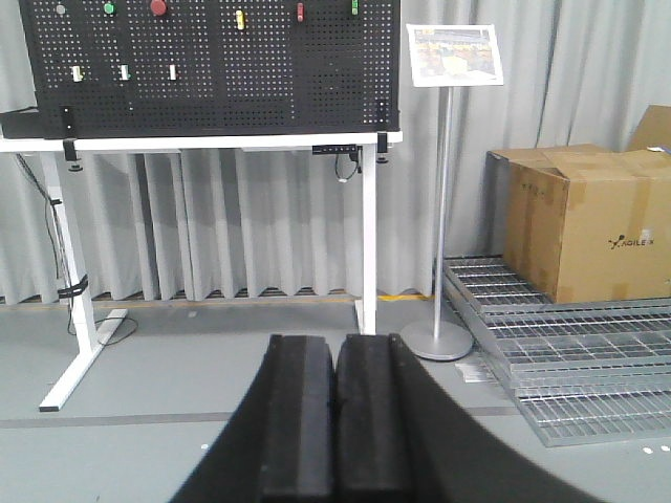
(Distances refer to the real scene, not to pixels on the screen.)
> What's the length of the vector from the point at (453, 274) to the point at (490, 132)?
666 millimeters
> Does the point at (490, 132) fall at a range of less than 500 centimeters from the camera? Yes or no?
Yes
